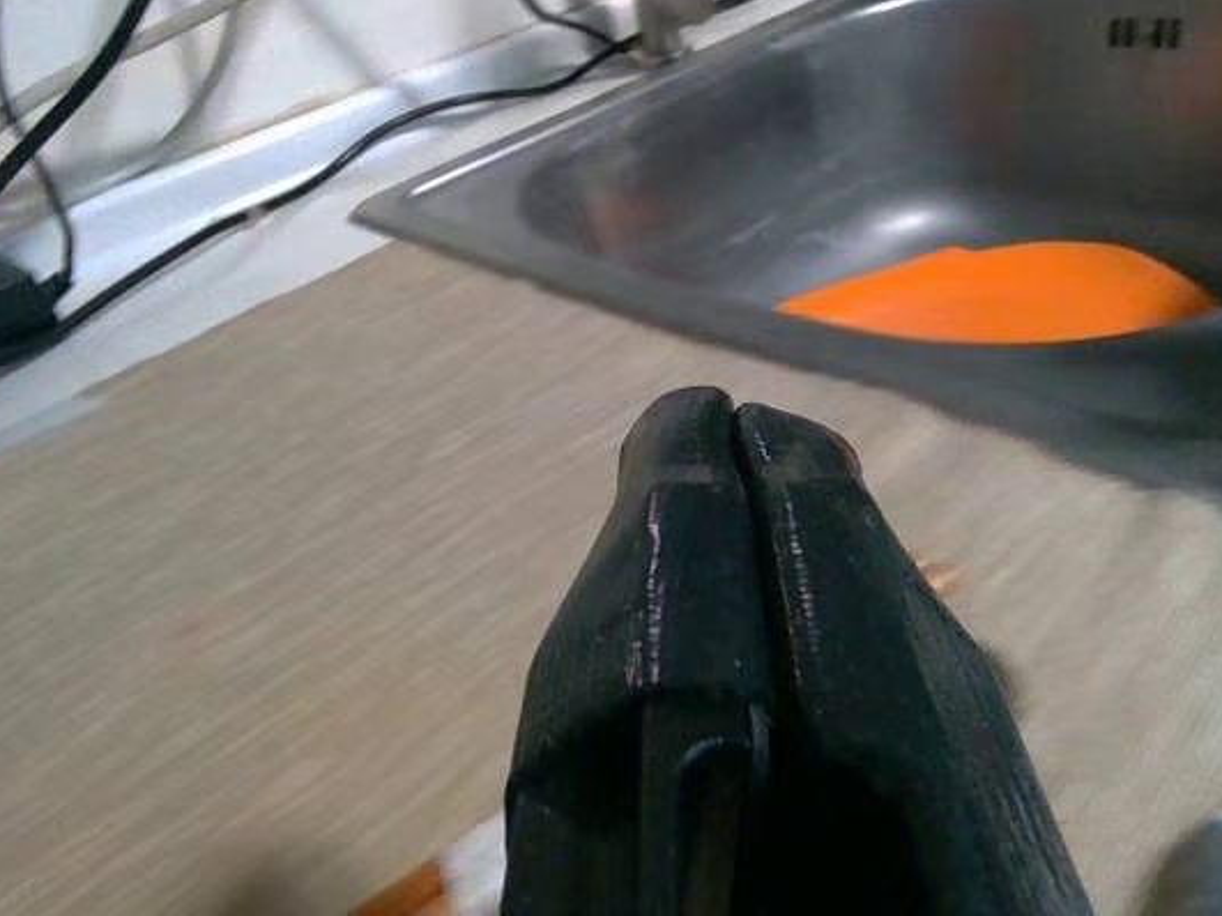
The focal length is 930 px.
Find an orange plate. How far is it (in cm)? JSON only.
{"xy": [1039, 293], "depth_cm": 54.4}
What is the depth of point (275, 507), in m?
0.270
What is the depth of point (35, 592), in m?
0.257
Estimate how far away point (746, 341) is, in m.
0.304
